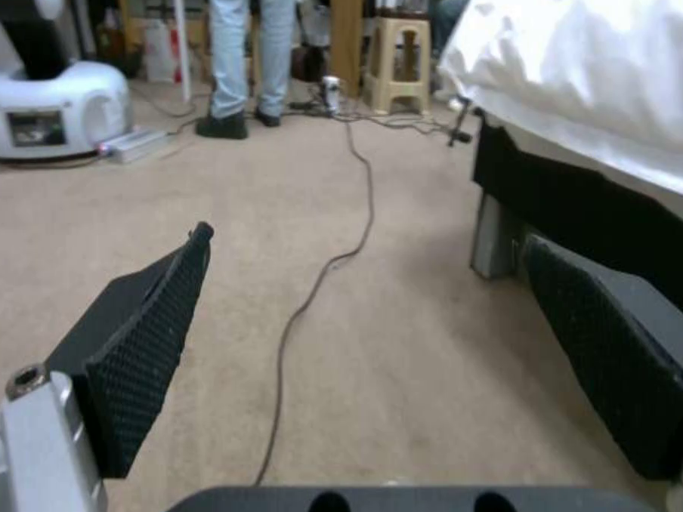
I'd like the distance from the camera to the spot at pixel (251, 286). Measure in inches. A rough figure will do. 35 inches
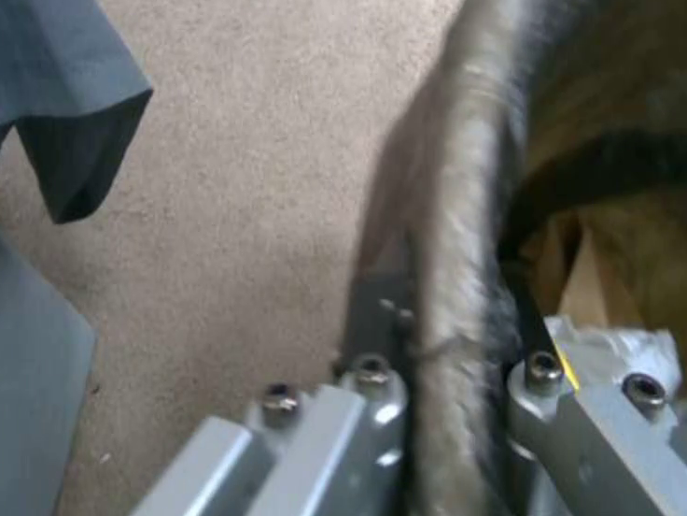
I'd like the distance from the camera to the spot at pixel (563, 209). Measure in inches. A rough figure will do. 10 inches
